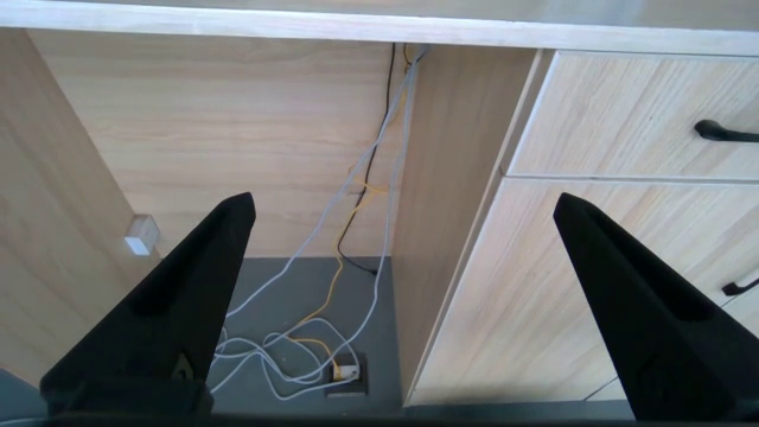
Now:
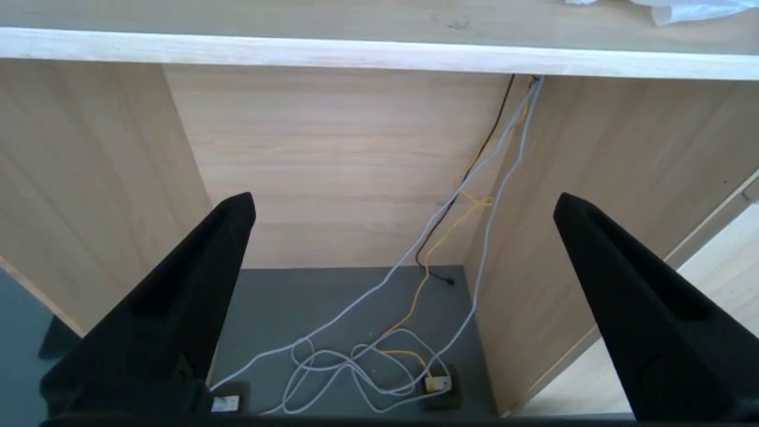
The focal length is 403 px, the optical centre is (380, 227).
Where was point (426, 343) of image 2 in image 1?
[339, 332]
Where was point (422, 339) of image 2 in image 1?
[336, 328]
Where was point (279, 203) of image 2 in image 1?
[189, 191]
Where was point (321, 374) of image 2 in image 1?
[229, 361]
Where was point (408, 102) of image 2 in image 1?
[293, 88]
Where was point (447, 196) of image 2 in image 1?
[357, 185]
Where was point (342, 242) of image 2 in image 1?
[262, 231]
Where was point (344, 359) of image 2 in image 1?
[254, 347]
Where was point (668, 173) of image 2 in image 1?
[468, 150]
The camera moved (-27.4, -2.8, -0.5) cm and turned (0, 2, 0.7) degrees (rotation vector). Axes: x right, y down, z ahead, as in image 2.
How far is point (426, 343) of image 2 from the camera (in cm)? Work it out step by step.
Match in image 1: (339, 332)
Lens distortion: small
Without the rotation = (339, 332) rotated by (0, -2, -0.7) degrees = (326, 333)
Parallax in x = 326 - 426 = -100 px
Pixels from centre = 326 - 380 = -54 px
Depth = (focal length · move right - pixels from centre · move ahead) / parallax = (403 · (-27.4) - (-54) · (-0.5)) / (-100) = (-11042.2 - 27) / (-100) = -11069.2 / (-100) = 110.7 cm
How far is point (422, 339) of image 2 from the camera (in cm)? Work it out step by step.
Match in image 1: (336, 328)
Lens distortion: small
Without the rotation = (336, 328) rotated by (0, -2, -0.7) degrees = (323, 329)
Parallax in x = 323 - 422 = -99 px
Pixels from centre = 323 - 380 = -57 px
Depth = (focal length · move right - pixels from centre · move ahead) / parallax = (403 · (-27.4) - (-57) · (-0.5)) / (-99) = (-11042.2 - 28.5) / (-99) = -11070.7 / (-99) = 111.8 cm
